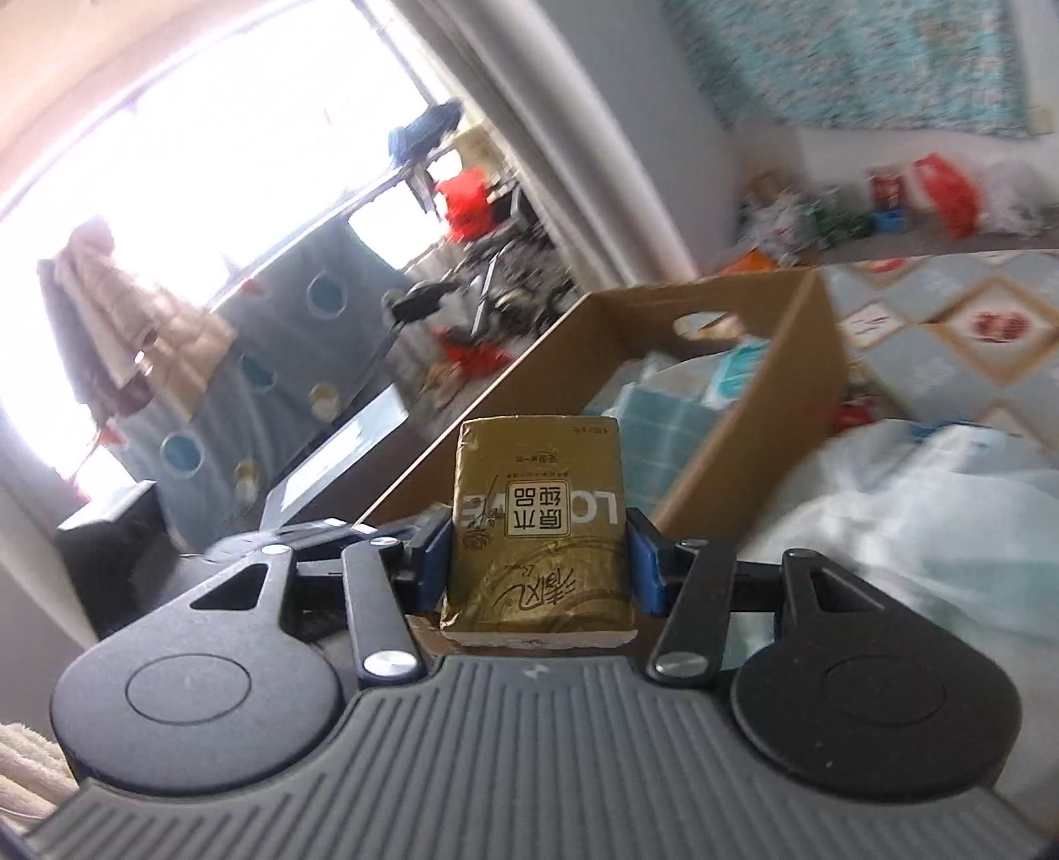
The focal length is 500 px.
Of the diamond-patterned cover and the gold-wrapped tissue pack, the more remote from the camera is the diamond-patterned cover.
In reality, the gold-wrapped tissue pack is 43 mm wide.
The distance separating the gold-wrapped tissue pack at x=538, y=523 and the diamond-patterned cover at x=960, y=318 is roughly 500 mm.
